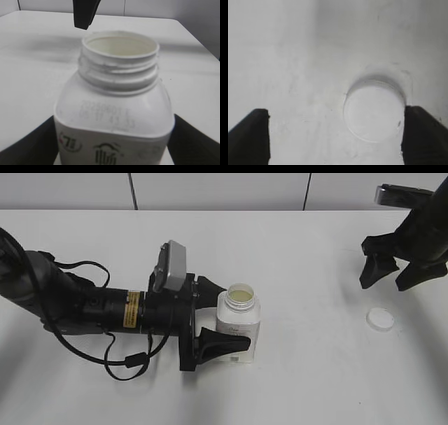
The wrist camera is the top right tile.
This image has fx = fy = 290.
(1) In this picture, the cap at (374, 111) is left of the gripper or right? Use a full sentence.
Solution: The cap at (374, 111) is positioned to the gripper's right.
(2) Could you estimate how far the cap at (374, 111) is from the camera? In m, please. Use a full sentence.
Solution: The cap at (374, 111) is at a depth of 0.19 meters.
